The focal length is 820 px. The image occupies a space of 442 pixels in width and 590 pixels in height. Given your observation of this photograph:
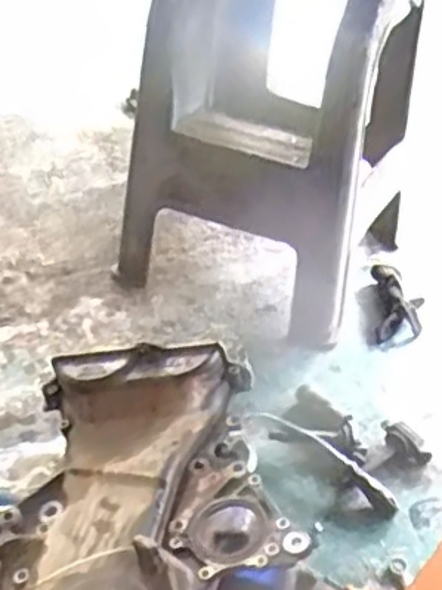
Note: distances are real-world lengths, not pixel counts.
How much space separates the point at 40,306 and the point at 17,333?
72 mm

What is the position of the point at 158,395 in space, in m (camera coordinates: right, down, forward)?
(-0.070, 0.114, 0.933)

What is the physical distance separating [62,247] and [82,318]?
27.5cm

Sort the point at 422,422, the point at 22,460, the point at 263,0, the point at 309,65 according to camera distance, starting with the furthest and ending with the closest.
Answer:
the point at 309,65, the point at 263,0, the point at 422,422, the point at 22,460

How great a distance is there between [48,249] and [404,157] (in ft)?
2.333

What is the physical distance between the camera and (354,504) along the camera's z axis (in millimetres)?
1138

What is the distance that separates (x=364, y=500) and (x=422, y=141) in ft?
2.426

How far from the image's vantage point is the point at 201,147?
1405mm

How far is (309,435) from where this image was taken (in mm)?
1193

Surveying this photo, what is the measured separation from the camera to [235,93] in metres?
1.629

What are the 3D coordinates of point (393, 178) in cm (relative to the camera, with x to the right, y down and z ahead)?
(32.9, -22.1, 157.6)

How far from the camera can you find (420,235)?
1.616 metres

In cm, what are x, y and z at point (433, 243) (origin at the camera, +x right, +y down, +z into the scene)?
(42.3, -10.3, 163.0)

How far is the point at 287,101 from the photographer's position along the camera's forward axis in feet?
5.605

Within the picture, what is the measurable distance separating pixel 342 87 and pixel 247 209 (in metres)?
0.251

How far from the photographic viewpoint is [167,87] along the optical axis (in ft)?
4.520

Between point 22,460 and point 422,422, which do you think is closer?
point 22,460

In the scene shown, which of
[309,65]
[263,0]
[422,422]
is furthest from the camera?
[309,65]

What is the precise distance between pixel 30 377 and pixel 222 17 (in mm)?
665

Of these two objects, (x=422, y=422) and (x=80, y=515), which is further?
(x=422, y=422)

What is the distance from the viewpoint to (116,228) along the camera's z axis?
5.533 feet

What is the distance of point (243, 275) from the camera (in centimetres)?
160.0

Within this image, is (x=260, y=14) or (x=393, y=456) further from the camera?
(x=260, y=14)
